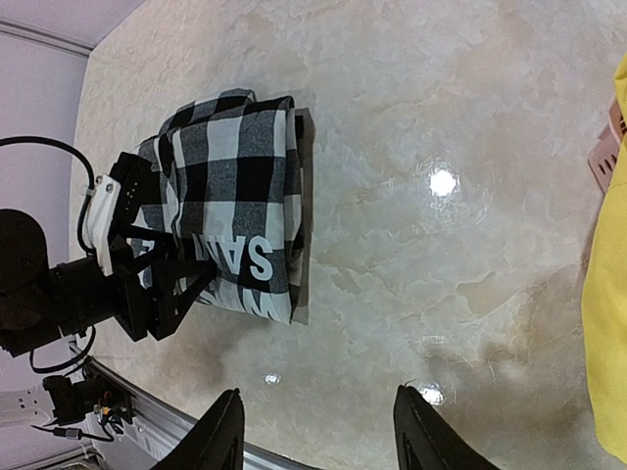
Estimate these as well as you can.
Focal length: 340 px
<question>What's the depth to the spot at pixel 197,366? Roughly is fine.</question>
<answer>0.37 m</answer>
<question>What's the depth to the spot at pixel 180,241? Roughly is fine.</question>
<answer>0.33 m</answer>
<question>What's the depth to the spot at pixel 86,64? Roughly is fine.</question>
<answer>0.64 m</answer>
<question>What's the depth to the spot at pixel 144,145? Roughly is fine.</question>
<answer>0.35 m</answer>
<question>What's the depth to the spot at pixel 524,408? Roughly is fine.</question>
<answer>0.20 m</answer>
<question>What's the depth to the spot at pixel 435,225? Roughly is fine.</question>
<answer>0.24 m</answer>
